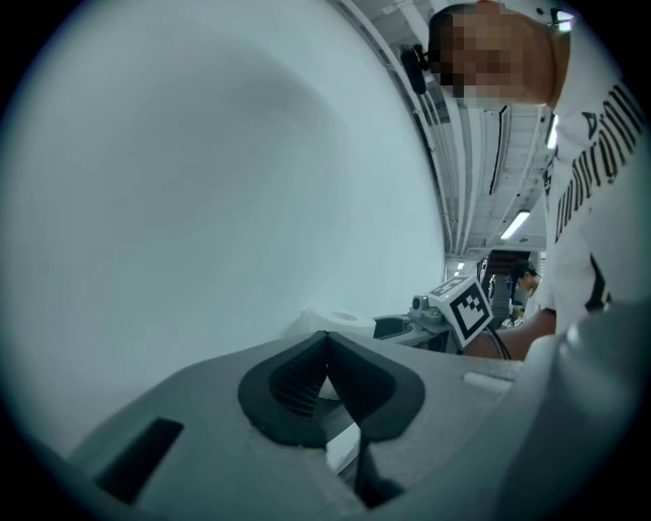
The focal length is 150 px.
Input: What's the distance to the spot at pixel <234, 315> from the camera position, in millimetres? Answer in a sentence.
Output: Looking through the camera, the spot at pixel <234, 315> is about 161 mm away.
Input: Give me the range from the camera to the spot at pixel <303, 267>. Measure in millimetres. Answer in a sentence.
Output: The spot at pixel <303, 267> appears at a camera distance of 234 mm.
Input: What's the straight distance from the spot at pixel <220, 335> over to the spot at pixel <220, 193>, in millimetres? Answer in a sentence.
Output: Between the spot at pixel <220, 335> and the spot at pixel <220, 193>, the distance is 162 mm.
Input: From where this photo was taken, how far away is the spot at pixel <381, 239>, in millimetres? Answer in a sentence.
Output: The spot at pixel <381, 239> is at a depth of 434 mm.
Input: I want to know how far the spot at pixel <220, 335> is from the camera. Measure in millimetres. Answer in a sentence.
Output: The distance between the lens and the spot at pixel <220, 335> is 148 mm.
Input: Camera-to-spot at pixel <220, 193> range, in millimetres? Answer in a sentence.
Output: The spot at pixel <220, 193> appears at a camera distance of 142 mm.
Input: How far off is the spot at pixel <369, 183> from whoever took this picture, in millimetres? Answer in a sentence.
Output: Relative to the camera, the spot at pixel <369, 183> sits at a depth of 372 mm.
